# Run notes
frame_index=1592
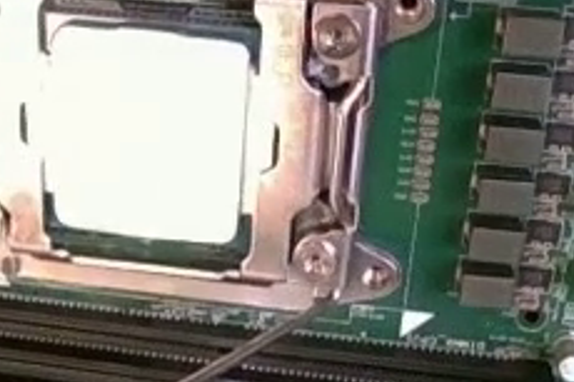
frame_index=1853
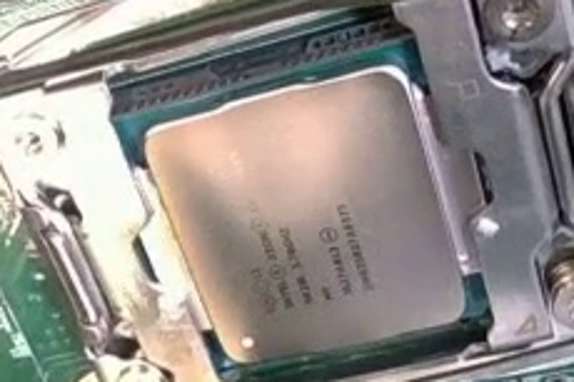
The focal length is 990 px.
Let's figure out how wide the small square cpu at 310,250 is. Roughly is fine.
38 mm
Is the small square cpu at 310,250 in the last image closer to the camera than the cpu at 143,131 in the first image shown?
yes
